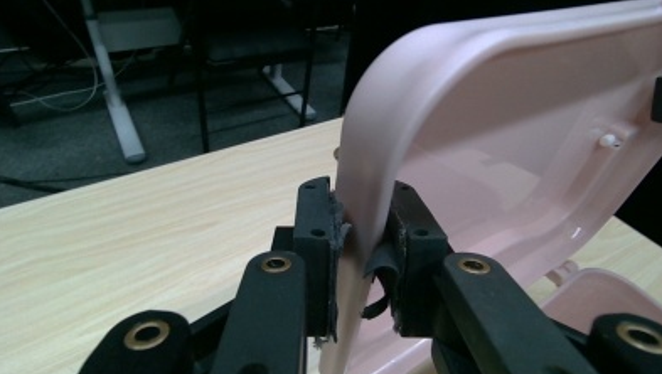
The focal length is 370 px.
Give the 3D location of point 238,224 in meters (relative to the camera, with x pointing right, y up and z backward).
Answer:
(-0.100, -0.041, -0.393)

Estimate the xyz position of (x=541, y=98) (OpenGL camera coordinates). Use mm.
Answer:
(99, 41, -173)

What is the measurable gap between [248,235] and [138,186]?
146mm

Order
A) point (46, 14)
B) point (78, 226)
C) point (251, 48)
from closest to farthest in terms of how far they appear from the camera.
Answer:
1. point (78, 226)
2. point (251, 48)
3. point (46, 14)

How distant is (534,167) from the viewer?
203mm

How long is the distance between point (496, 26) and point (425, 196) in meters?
0.085

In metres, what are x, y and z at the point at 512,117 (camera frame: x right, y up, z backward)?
(0.083, 0.032, -0.168)

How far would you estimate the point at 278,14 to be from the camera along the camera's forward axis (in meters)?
1.397

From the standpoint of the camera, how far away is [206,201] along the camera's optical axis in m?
0.411

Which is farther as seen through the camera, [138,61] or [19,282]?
[138,61]

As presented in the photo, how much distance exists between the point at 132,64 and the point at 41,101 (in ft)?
1.405

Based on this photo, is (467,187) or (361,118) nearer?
(361,118)

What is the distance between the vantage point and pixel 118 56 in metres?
1.671

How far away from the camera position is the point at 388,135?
7.7 centimetres

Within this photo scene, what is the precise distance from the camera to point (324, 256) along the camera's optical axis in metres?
0.077

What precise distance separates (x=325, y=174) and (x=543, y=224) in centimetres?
27.8

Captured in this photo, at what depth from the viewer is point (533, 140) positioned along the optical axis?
0.187 m

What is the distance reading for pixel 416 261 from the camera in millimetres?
76

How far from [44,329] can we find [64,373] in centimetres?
4.5

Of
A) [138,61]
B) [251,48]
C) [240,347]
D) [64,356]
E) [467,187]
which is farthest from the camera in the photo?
[138,61]

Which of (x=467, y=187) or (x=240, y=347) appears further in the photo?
(x=467, y=187)

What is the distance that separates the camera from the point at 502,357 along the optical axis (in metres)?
0.049

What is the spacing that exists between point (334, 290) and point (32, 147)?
5.533 feet
